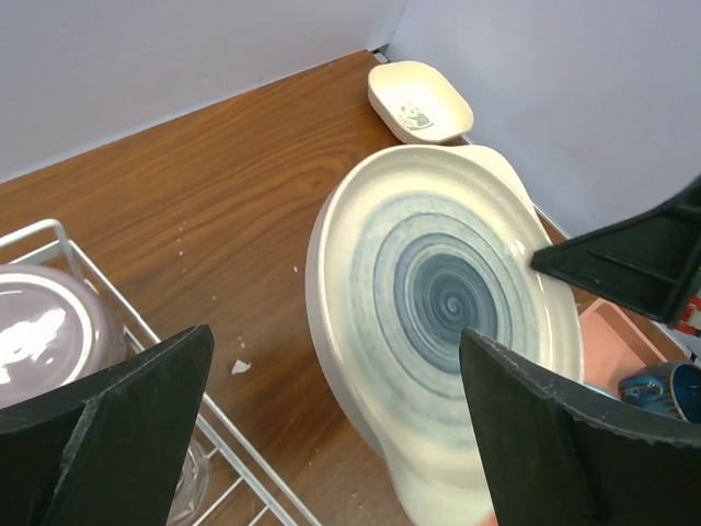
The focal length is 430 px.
Query: In this photo, would you say the white bowl at <395, 384> is down or up from the rack at <278, 510>?
Result: up
Query: camera frame: the location of the cup at <665, 389> relative to the rack at <278, 510>, as left/right, up/down, forward/back distances?
Result: right 37 centimetres / up 4 centimetres / forward 14 centimetres
Query: In this view, are the fingertips located to the left of the white bowl at <395, 384>? Write 1 for yes and 0 for no.
Result: 1
Query: Relative to the cup at <665, 389>, is the white bowl at <395, 384> farther from or closer to the camera?
Result: closer
